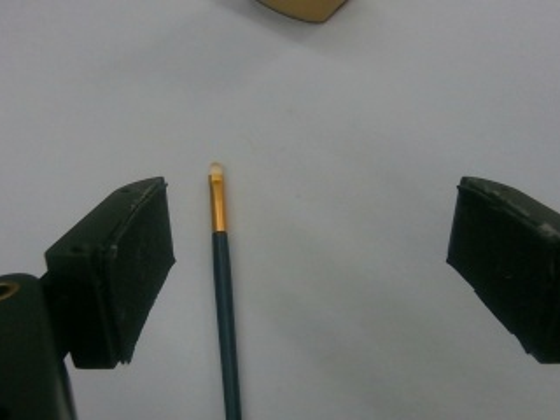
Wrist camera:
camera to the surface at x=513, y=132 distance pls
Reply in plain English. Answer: In this image, the depth of the surface at x=513, y=132 is roughly 217 millimeters.
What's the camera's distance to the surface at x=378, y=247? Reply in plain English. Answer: Along the camera's viewing axis, the surface at x=378, y=247 is 186 millimeters out.
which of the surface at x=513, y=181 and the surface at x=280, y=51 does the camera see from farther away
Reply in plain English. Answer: Of the surface at x=513, y=181 and the surface at x=280, y=51, the more distant from the viewpoint is the surface at x=280, y=51.
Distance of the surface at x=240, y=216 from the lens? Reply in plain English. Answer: The picture puts the surface at x=240, y=216 at a depth of 198 millimeters.
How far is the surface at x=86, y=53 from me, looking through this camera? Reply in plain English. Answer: From the viewpoint of this photo, the surface at x=86, y=53 is 268 millimeters away.
